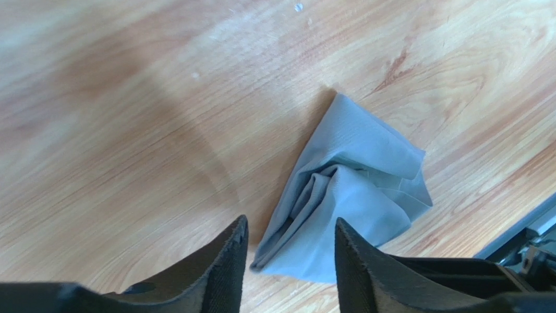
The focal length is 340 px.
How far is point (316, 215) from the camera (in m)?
0.158
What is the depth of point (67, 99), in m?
0.111
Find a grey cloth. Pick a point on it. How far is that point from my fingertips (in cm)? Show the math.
Where the fingertips would meet: at (291, 224), depth: about 14.9 cm
Grey cloth: at (356, 182), depth: about 15.8 cm
Ahead = object depth - fingertip depth = 15.8 - 14.9 = 0.9 cm
Right of the fingertips: about 3.0 cm
Down from the fingertips: about -1.8 cm
Total distance = sqrt(ahead^2 + right^2 + down^2) = sqrt(0.9^2 + 3.0^2 + (-1.8)^2) = 3.6 cm
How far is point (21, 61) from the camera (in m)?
0.101
